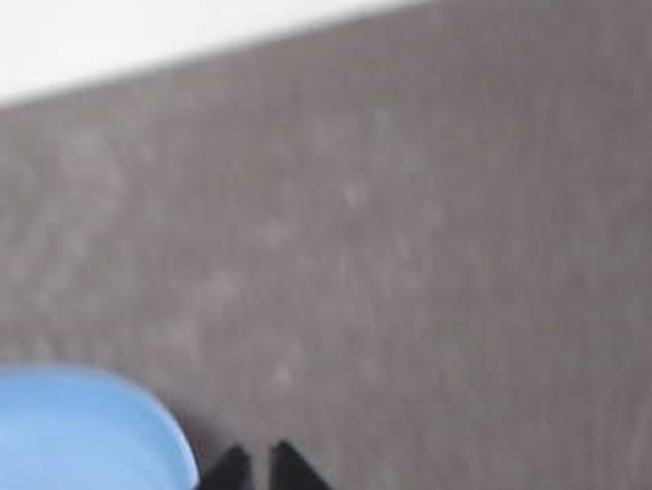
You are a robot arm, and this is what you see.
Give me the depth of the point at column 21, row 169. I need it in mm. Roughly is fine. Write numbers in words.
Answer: Six hundred twenty-four millimetres
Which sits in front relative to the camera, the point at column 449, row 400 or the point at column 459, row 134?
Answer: The point at column 449, row 400
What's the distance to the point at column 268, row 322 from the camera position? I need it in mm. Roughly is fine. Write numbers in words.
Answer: Three hundred ninety-six millimetres
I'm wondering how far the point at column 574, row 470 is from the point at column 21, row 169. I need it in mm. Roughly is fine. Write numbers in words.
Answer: Four hundred fifty-five millimetres
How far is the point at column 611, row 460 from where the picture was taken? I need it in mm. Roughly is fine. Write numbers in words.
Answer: Two hundred ninety-one millimetres
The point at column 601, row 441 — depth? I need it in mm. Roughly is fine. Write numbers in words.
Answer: Two hundred ninety-eight millimetres
